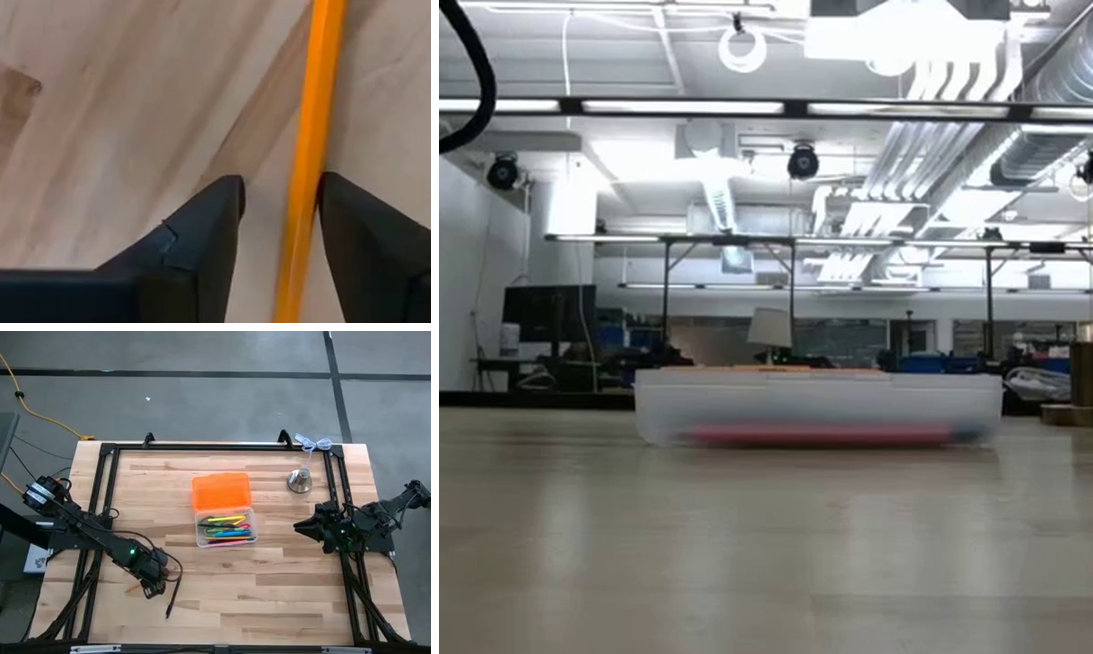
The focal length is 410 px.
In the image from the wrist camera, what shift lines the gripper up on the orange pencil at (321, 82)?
right 0.6 centimetres; up 3.5 centimetres

